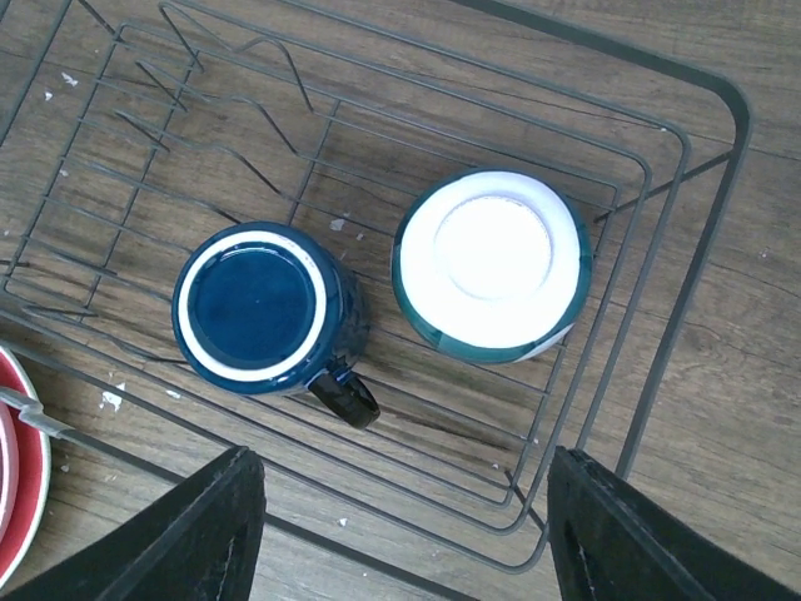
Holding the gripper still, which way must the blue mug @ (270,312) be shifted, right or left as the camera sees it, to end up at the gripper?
right
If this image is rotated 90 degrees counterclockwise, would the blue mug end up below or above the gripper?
below
